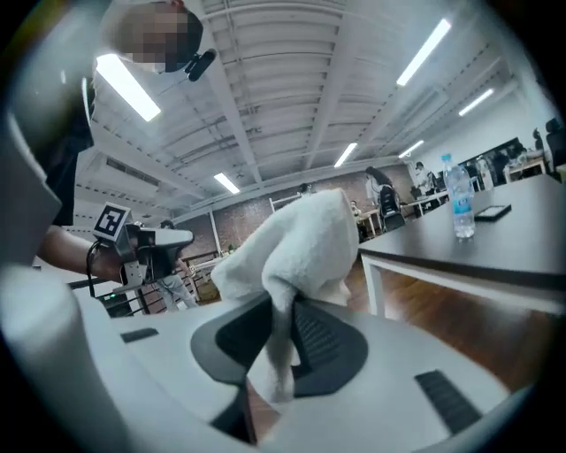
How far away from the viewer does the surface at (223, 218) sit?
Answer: 4.313 meters
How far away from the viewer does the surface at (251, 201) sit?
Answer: 4.372 meters
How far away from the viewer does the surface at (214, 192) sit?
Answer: 4.269 meters
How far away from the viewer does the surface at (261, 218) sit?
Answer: 4.358 meters
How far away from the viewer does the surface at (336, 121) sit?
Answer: 2.512 meters
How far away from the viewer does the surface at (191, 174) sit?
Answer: 2.906 meters
